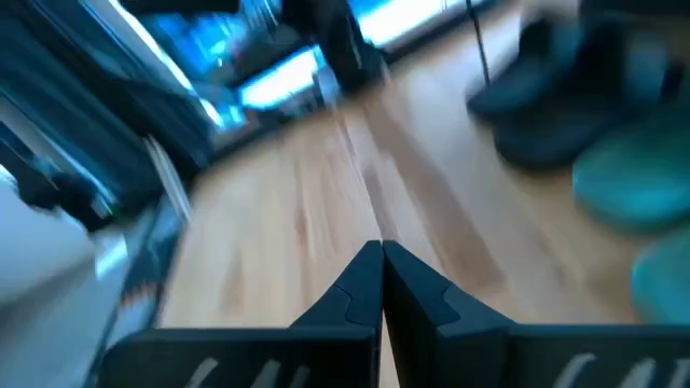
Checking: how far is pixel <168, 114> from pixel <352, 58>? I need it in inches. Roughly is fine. 14 in.
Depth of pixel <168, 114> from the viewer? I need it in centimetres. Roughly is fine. 63 cm.
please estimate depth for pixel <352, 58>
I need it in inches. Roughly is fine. 23 in.
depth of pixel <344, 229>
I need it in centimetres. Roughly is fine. 40 cm.
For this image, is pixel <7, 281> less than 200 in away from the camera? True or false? True.
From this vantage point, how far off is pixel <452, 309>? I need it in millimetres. 64 mm.
